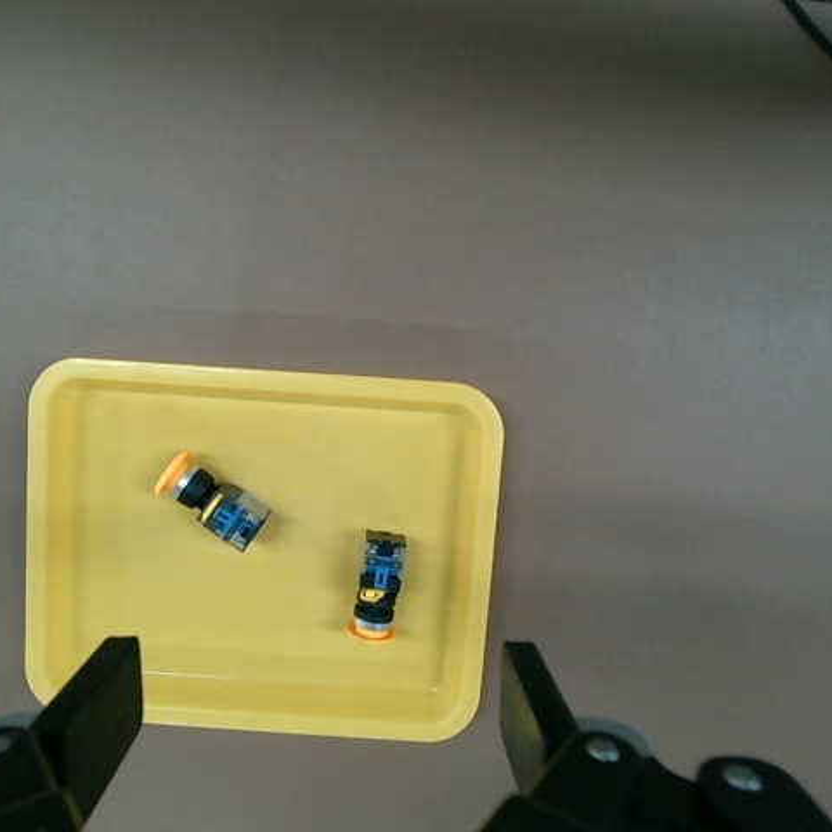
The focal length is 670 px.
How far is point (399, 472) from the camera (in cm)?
49.6
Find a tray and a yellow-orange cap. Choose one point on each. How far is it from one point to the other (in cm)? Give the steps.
Tray: pixel (247, 642), depth: about 50.9 cm
Yellow-orange cap: pixel (181, 463), depth: about 48.6 cm
Difference across the image: about 14.4 cm
Depth difference = 50.9 - 48.6 = 2.3 cm
Distance = sqrt(difference across the image^2 + depth difference^2) = sqrt(14.4^2 + 2.3^2) = 14.6 cm
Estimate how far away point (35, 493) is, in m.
0.47
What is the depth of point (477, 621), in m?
0.48
